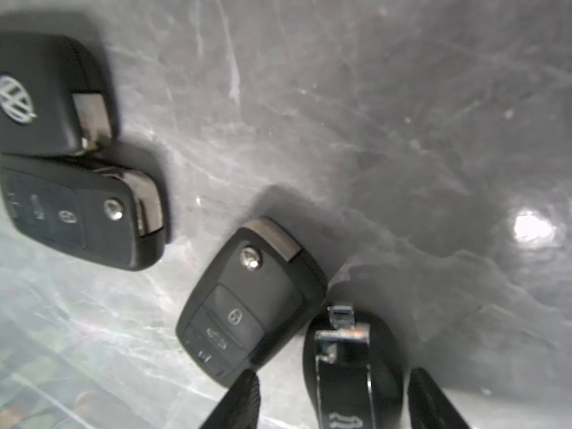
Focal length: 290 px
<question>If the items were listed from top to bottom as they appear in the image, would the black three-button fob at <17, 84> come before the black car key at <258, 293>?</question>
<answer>yes</answer>
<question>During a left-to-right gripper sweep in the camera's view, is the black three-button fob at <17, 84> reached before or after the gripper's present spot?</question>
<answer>before</answer>
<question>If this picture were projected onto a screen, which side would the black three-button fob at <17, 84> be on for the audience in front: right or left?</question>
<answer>left</answer>
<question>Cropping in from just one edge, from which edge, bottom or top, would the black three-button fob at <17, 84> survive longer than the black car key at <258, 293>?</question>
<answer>bottom</answer>
